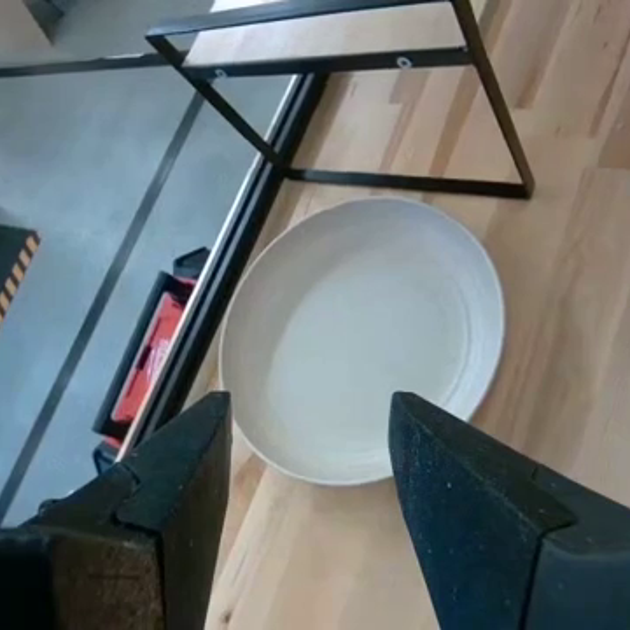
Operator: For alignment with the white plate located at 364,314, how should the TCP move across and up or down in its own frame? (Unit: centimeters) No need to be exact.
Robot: Go 6cm to the right and 8cm down.
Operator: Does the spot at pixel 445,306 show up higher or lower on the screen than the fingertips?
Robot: The spot at pixel 445,306 is higher in the image.
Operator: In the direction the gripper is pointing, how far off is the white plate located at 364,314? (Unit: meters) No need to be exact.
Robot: 0.28m forward.
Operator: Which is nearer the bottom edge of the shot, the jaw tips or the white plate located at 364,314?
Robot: The jaw tips are nearer the bottom of the shot than the white plate located at 364,314.
